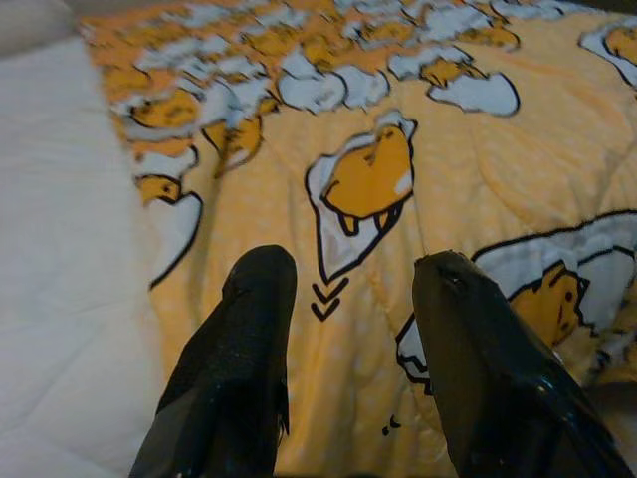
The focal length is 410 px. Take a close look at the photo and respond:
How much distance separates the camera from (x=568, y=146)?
444 millimetres

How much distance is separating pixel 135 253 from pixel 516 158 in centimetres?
40.8

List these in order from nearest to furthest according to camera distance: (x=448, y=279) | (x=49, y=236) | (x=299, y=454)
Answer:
1. (x=448, y=279)
2. (x=299, y=454)
3. (x=49, y=236)

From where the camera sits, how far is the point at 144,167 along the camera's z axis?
1.621 ft

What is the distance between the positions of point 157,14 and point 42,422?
1.10 m

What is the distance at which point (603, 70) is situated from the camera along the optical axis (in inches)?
21.68

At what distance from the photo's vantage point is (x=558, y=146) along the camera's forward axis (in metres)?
0.44

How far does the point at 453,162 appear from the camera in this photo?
1.424 feet

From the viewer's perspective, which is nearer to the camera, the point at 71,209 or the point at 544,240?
the point at 544,240

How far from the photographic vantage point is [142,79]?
2.423 feet

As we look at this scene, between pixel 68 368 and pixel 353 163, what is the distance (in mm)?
319

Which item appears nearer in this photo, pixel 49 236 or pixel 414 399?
pixel 414 399

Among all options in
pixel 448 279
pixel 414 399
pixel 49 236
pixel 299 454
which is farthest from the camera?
pixel 49 236

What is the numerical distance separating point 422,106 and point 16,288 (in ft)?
1.63

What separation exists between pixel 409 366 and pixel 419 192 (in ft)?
0.55

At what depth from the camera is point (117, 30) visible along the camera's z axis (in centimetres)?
101.7

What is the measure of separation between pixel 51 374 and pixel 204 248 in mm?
155

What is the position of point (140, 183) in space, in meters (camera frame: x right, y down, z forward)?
(-0.199, -0.062, 0.445)

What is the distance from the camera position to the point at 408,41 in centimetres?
70.8

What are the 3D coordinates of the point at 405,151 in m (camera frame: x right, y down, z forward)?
(0.089, -0.094, 0.434)

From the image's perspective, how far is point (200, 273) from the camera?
0.35 metres

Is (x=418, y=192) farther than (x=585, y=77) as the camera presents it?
No

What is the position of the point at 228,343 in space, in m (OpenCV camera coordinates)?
(-0.015, 0.016, 0.064)
